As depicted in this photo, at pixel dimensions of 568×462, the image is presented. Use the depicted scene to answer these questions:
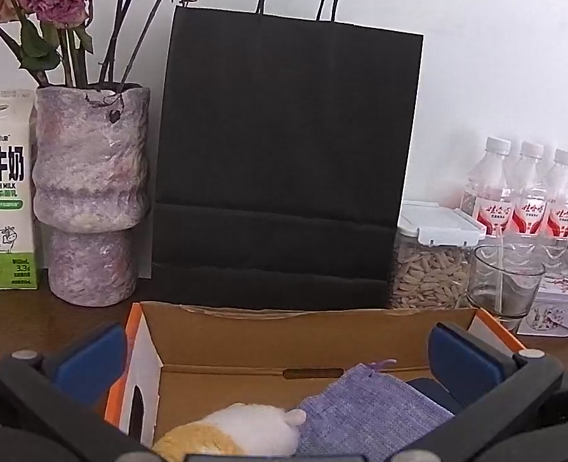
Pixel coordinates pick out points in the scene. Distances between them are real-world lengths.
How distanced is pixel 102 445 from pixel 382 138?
0.434m

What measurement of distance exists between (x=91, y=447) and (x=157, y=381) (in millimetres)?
342

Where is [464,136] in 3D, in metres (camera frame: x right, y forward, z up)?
(0.239, 0.588, 0.123)

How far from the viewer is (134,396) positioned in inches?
11.98

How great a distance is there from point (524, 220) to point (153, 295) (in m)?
0.476

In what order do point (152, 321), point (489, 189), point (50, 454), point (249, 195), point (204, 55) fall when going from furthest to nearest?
point (489, 189) → point (249, 195) → point (204, 55) → point (152, 321) → point (50, 454)

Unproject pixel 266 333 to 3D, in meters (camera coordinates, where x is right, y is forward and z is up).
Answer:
(-0.015, 0.412, -0.090)

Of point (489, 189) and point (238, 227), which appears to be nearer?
point (238, 227)

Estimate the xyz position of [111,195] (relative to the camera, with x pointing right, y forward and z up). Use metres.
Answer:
(-0.175, 0.458, 0.035)

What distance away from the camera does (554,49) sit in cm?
55.6

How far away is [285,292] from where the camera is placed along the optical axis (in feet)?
1.675

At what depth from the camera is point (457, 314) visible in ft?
1.447

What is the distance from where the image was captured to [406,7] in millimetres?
527

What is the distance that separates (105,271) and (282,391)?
9.24 inches

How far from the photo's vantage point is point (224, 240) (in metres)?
0.489

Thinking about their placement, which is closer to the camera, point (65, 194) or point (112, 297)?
point (65, 194)

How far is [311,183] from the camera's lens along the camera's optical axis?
477 mm

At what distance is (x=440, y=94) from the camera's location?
567 mm

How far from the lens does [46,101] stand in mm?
418

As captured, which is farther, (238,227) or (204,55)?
(238,227)

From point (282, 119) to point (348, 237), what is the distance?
140 mm

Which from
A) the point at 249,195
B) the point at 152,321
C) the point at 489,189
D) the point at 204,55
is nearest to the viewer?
the point at 152,321

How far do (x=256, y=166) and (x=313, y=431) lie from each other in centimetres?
26.0
